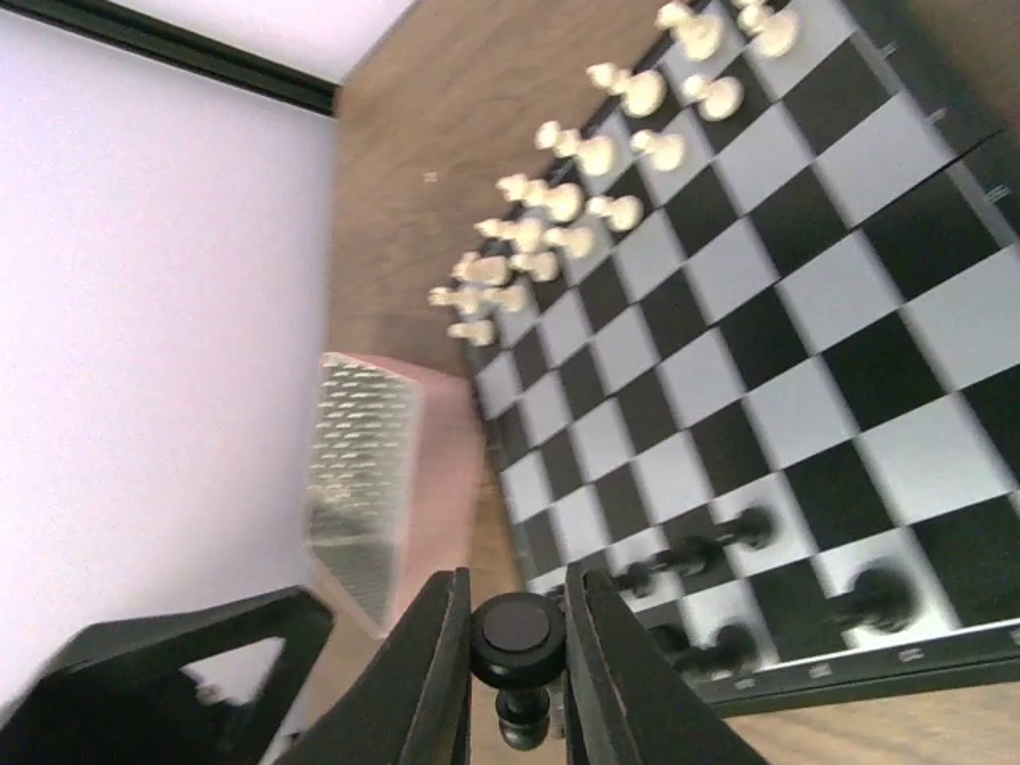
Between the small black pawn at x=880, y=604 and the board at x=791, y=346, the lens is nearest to the small black pawn.
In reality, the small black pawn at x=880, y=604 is 2.5 cm wide.
